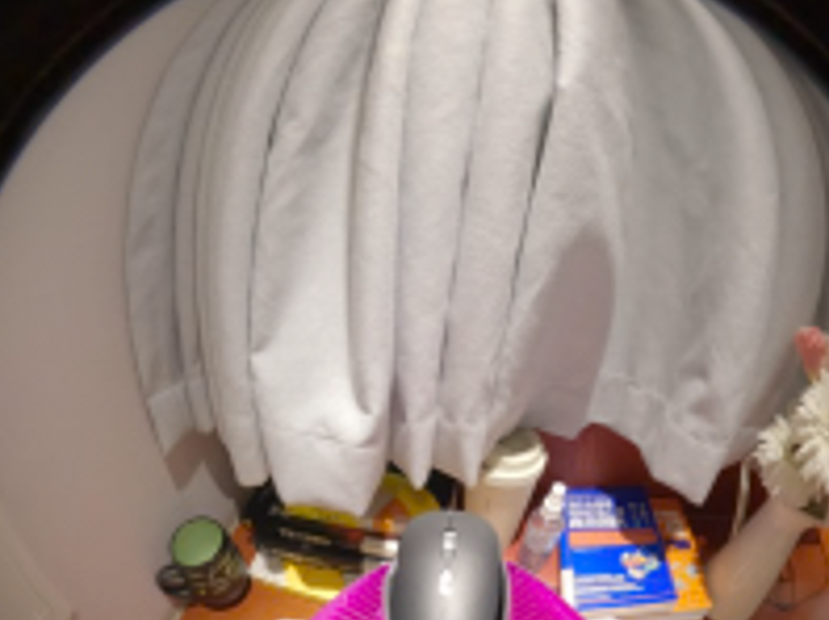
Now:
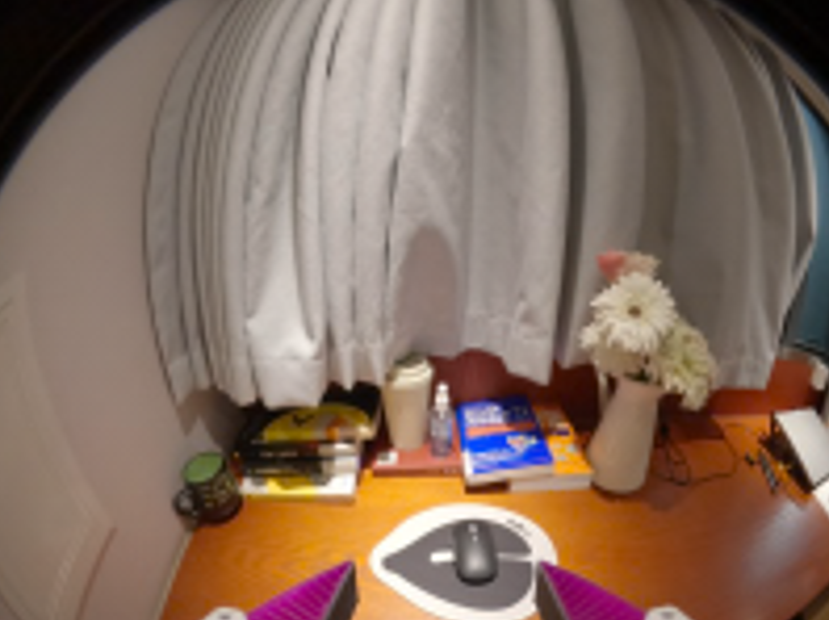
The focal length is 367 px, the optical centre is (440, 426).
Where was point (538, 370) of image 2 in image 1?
[697, 484]
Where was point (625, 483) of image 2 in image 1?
[739, 616]
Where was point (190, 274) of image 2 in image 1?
[189, 264]
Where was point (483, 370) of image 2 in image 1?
[602, 451]
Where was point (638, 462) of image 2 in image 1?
[758, 593]
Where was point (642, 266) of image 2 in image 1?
out of view
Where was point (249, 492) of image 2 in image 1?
[260, 576]
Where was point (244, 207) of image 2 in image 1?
[264, 156]
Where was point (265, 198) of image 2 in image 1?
[302, 143]
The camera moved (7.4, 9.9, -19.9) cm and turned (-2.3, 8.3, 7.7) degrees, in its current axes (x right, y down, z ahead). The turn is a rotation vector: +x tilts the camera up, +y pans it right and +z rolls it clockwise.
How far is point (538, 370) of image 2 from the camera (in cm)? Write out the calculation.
In image 1: (697, 484)
Lens distortion: too large to triangulate
Depth ≈ 53.8 cm
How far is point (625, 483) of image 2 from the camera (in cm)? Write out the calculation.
In image 1: (739, 616)
Lens distortion: too large to triangulate
Depth ≈ 58.4 cm
